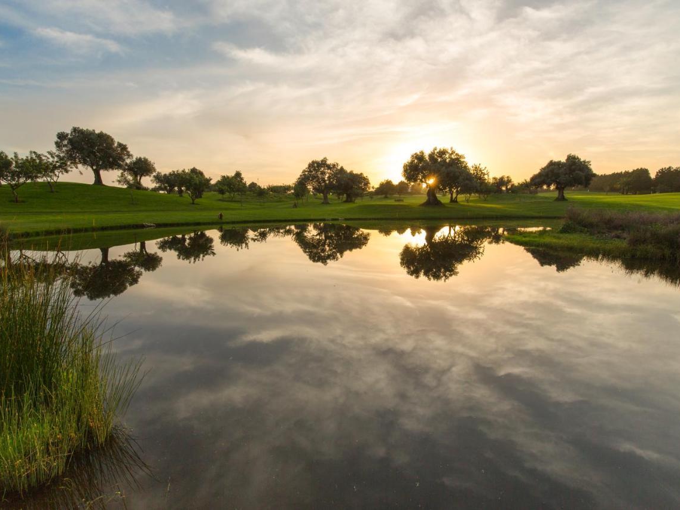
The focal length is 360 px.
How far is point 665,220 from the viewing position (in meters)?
28.4

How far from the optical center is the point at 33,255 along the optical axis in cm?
2226

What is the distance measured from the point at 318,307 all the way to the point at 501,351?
22.8 feet

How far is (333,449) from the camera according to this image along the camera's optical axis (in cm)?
638

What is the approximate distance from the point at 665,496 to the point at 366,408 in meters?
4.86

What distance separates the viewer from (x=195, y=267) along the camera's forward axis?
22.5 m

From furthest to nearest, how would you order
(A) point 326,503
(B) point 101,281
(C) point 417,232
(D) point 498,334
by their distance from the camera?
(C) point 417,232, (B) point 101,281, (D) point 498,334, (A) point 326,503

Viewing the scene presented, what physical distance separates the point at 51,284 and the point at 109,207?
254 ft

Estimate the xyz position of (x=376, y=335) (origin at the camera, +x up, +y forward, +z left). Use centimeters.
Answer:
(-261, 1158, -117)

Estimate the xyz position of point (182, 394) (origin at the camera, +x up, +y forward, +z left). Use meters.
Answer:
(-3.21, 8.13, 3.61)

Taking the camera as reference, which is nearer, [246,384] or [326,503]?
[326,503]

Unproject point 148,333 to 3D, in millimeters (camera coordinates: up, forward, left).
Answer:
(-2617, 11814, 6405)

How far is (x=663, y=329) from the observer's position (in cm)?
1219

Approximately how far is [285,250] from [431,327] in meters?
19.3

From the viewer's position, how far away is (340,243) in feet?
113

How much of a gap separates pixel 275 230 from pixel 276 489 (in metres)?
42.3

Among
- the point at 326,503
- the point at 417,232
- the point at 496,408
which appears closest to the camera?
the point at 326,503

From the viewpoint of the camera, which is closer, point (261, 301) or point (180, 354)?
point (180, 354)

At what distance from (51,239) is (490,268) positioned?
1378 inches

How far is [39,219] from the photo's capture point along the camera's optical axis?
1688 inches

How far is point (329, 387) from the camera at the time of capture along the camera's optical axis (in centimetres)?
843

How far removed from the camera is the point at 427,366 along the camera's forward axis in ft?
31.2

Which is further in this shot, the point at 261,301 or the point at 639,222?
the point at 639,222
